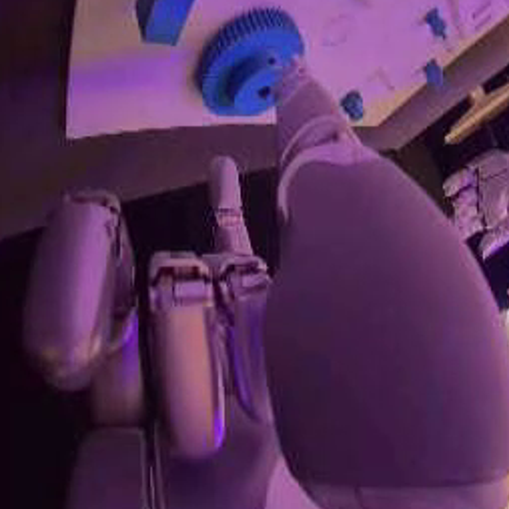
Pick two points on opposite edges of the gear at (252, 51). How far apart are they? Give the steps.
True span ≈ 5.4 cm
Edges: (217, 113), (277, 8)
Span in pixels = √((277 - 217)² + (113 - 8)²) = 121 px
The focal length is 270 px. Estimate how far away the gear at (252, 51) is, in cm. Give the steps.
Distance from the camera = focal length · true span / span in pixels = 270 · 5.4 / 121 = 12.0 cm
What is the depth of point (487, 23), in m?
0.225
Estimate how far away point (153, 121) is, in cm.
14.1
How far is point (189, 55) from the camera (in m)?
0.116
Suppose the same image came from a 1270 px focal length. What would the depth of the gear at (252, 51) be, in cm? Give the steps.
Distance from the camera = focal length · true span / span in pixels = 1270 · 5.4 / 121 = 56.7 cm
